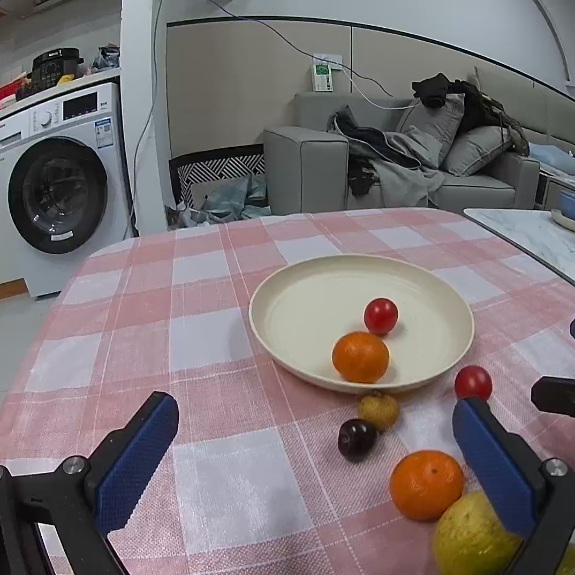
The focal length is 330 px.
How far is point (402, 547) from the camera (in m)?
0.16
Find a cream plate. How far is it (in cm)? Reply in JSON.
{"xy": [270, 307], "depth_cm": 36.4}
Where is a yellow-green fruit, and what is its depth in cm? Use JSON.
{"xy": [471, 543], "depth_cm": 11.8}
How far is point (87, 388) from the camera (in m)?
0.26
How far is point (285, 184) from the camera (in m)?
1.60
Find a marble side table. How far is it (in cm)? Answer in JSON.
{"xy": [538, 237], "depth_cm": 93.3}
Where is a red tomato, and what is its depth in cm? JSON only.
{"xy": [381, 315], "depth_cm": 32.4}
